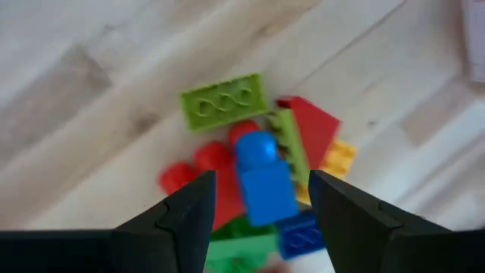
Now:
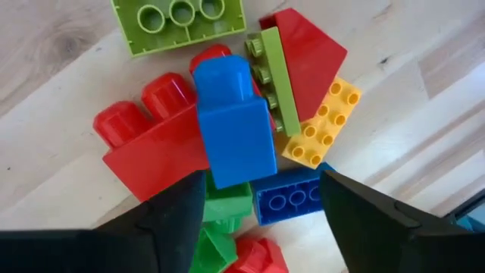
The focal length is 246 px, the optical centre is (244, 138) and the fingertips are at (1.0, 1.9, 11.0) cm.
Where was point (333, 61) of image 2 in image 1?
[330, 130]
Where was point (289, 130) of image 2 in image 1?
[302, 181]
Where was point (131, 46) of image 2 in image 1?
[188, 125]
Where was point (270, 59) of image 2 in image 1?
[286, 131]
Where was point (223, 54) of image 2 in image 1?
[253, 128]
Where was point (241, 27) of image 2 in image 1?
[264, 109]
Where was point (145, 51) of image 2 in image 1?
[198, 127]
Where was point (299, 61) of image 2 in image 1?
[307, 132]
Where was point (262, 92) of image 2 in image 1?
[282, 155]
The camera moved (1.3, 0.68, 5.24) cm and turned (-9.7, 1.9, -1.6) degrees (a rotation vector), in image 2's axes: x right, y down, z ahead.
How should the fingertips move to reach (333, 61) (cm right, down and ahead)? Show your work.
Match in image 1: (330, 130)
Lens distortion: small
With the camera's turn undone = (330, 130) rotated by (9.7, -1.9, 1.6) degrees = (323, 90)
Parallax in y = 90 − 61 = 29 px
Pixels from centre = 90 − 138 = -48 px
Depth = (focal length × move down − pixels from centre × move ahead) / parallax = (246 × 0.68 − (-48) × 5.24) / 29 = (167.28 − (-251.52)) / 29 = 418.8 / 29 = 14.4 cm
Right of the camera = (x − centre x) × depth / focal length = (333 − 244) × 14.4 / 246 = 5.2 cm
Down from the camera = (y − centre y) × depth / focal length = (61 − 138) × 14.4 / 246 = -4.5 cm
From the fingertips = (right, down, depth) − fingertips = (5.2, -4.5, 14.4) − (1.0, 1.9, 11.0) = (4.2, -6.4, 3.4) cm
Between the fingers? no
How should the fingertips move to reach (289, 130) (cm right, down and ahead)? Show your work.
Match in image 1: (302, 181)
Lens distortion: small
With the camera's turn undone = (302, 181) rotated by (9.7, -1.9, 1.6) degrees = (292, 140)
Parallax in y = 140 − 130 = 10 px
Pixels from centre = 140 − 138 = 2 px
Depth = (focal length × move down − pixels from centre × move ahead) / parallax = (246 × 0.68 − 2 × 5.24) / 10 = (167.28 − 10.48) / 10 = 156.8 / 10 = 15.7 cm
Right of the camera = (x − centre x) × depth / focal length = (289 − 244) × 15.7 / 246 = 2.9 cm
Down from the camera = (y − centre y) × depth / focal length = (130 − 138) × 15.7 / 246 = -0.5 cm
From the fingertips = (right, down, depth) − fingertips = (2.9, -0.5, 15.7) − (1.0, 1.9, 11.0) = (1.9, -2.4, 4.7) cm
Between the fingers? no
